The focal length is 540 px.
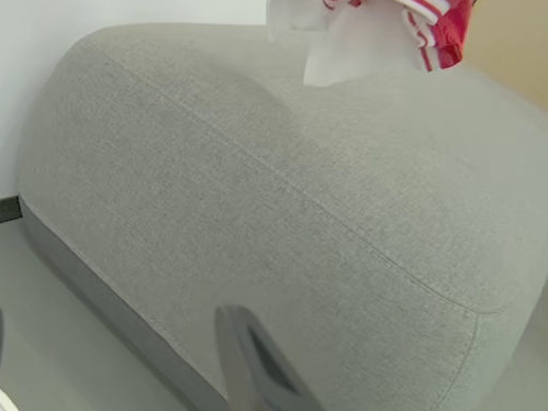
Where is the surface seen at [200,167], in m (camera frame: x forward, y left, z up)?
(0.520, 0.070, 0.036)

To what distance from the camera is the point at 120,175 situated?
0.554 m

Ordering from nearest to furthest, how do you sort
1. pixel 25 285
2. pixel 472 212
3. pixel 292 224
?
pixel 292 224 → pixel 472 212 → pixel 25 285

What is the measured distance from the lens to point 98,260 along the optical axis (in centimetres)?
59.7

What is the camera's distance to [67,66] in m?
0.587

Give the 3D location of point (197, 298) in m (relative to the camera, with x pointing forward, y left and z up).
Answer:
(0.539, 0.076, -0.093)

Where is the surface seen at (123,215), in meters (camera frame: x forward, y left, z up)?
(0.560, 0.158, -0.011)

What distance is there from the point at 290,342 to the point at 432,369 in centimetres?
11.3

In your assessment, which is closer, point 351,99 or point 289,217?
point 289,217

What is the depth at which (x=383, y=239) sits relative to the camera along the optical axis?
1.603 feet

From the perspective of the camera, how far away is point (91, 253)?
60.1 centimetres

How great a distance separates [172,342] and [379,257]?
235mm

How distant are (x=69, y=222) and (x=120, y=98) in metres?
0.163

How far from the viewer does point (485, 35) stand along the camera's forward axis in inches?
75.87

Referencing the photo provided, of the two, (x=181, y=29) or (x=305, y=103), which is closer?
(x=305, y=103)

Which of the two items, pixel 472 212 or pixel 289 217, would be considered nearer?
pixel 289 217

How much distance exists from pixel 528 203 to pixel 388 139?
0.685 ft

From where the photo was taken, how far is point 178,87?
548mm

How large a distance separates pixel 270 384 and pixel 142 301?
52.2cm

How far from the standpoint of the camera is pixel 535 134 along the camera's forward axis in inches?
38.03

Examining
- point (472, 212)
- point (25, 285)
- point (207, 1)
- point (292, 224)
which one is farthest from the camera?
point (207, 1)

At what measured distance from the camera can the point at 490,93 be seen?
1.034 metres

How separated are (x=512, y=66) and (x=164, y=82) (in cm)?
162.9
